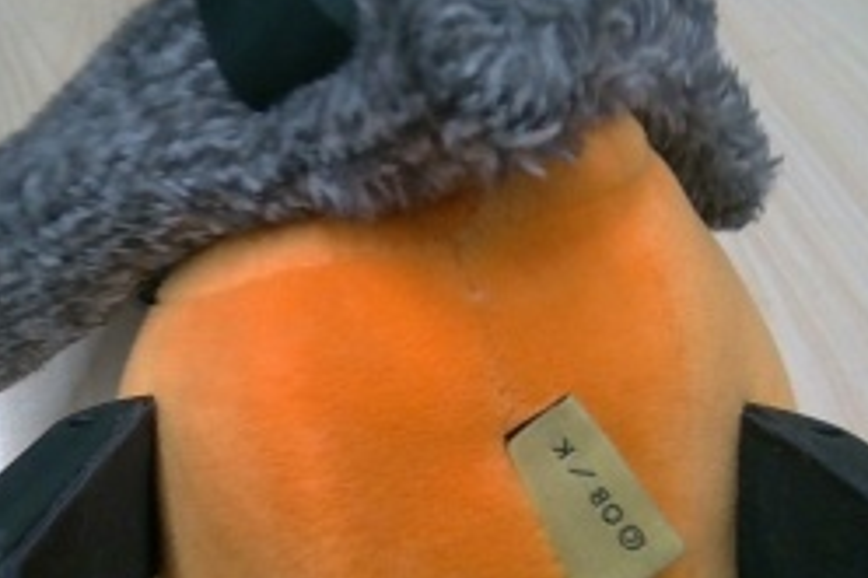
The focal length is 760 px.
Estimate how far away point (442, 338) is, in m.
0.094
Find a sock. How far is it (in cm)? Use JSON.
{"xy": [323, 159], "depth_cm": 8.3}
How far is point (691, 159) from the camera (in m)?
0.108
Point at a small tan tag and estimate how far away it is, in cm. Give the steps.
Position in the image: (593, 502)
Opposite edges: (546, 530), (632, 470)
Span in the image = sqrt((632 - 546)^2 + (530 - 470)^2) = 105 px
True span: about 1.3 cm
Depth = focal length * true span / span in the image = 760 * 1.3 / 105 = 9.4 cm
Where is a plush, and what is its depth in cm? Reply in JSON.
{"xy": [393, 544], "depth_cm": 8.9}
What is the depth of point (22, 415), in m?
0.199
